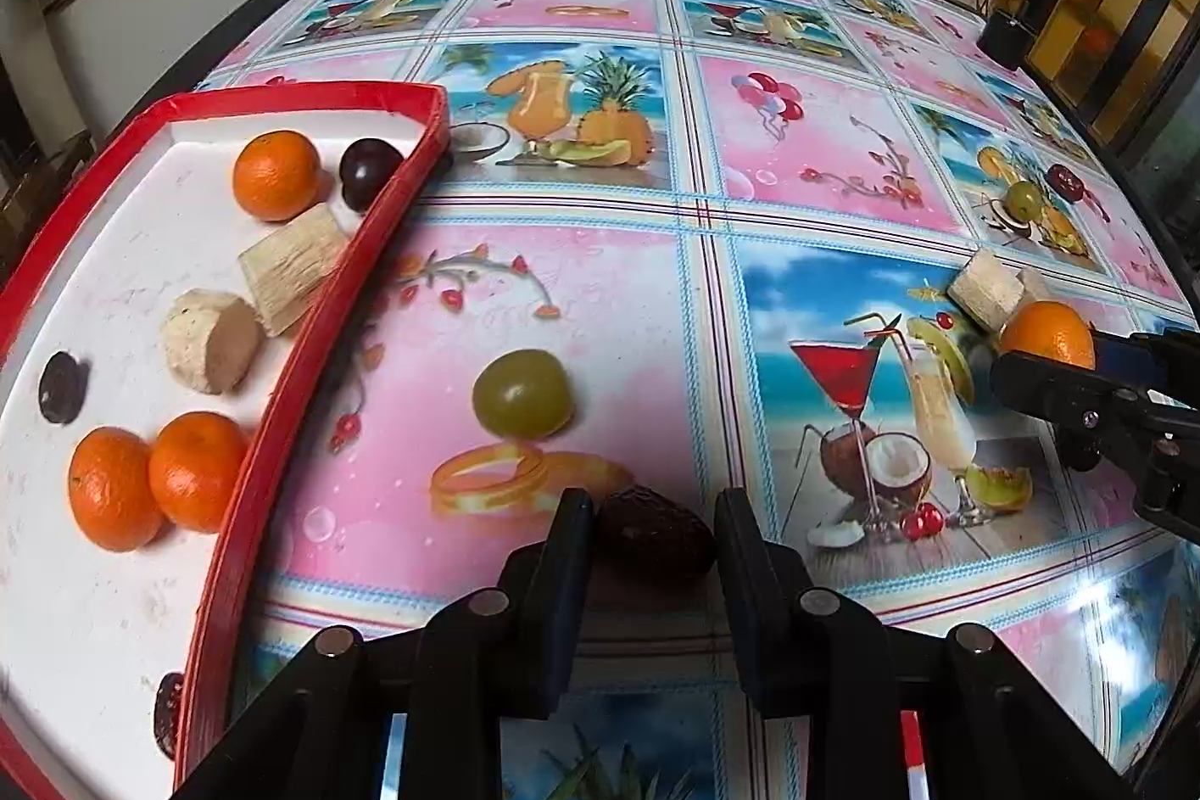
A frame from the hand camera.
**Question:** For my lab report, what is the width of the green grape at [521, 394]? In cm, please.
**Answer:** That'd be about 2.6 cm.

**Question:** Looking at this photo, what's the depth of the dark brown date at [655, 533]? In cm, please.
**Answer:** It's 11.1 cm away.

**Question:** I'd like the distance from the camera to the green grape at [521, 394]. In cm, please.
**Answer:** It's 12.8 cm away.

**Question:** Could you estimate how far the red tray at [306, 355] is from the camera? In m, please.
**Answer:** Roughly 0.114 m from the viewpoint.

